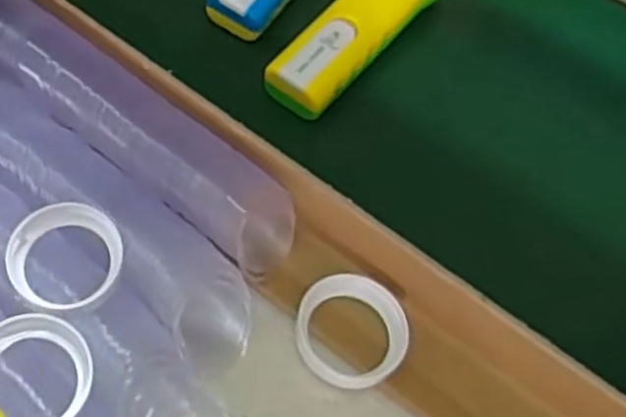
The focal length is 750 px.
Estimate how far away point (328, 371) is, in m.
0.364
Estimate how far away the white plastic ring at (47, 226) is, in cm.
36.7
